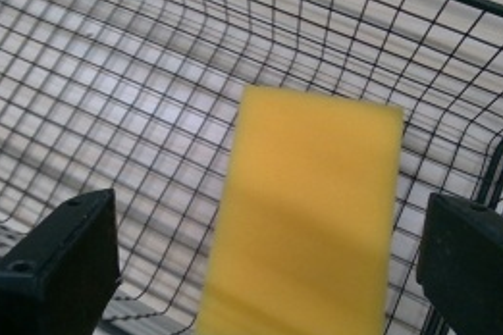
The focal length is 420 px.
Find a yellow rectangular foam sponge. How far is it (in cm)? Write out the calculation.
Location: (293, 293)
Edge pixels: (220, 211), (390, 241)
Size in the image = √((390 - 220)² + (241 - 211)²) = 173 px
Real size ≈ 6.6 cm
Depth = focal length × real size / size in the image = 420 × 6.6 / 173 = 16.0 cm
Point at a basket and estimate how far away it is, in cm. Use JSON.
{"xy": [35, 76], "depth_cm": 22.9}
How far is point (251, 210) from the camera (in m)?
0.165
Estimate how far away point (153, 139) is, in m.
0.212
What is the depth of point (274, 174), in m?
0.168
